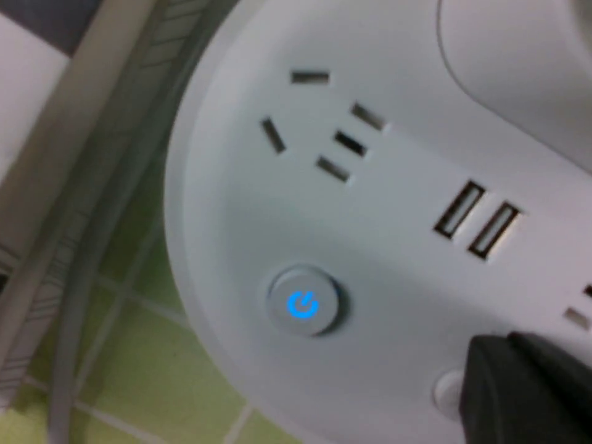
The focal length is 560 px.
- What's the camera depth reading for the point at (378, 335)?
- Estimated at 4.8 inches.
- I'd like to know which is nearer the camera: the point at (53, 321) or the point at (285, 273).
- The point at (285, 273) sits closer.
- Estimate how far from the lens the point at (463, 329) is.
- 4.7 inches, roughly.
